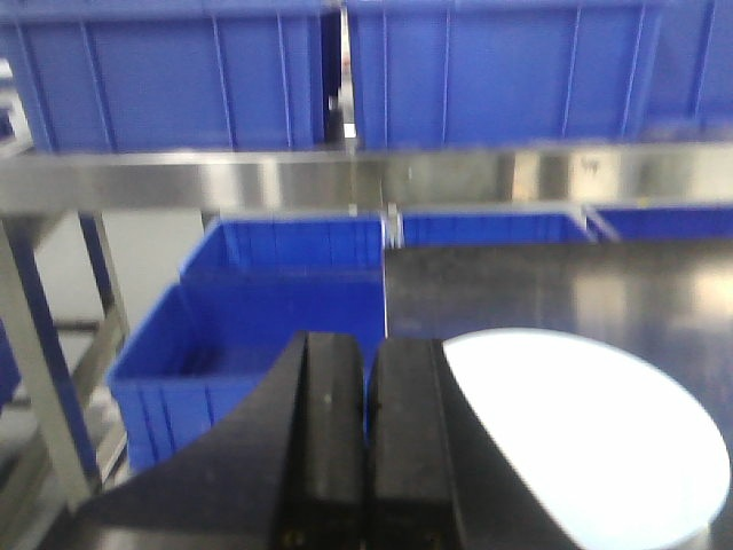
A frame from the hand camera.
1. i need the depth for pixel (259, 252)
approx. 1.523 m
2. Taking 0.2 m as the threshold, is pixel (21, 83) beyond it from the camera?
yep
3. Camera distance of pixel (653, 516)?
approx. 0.283 m
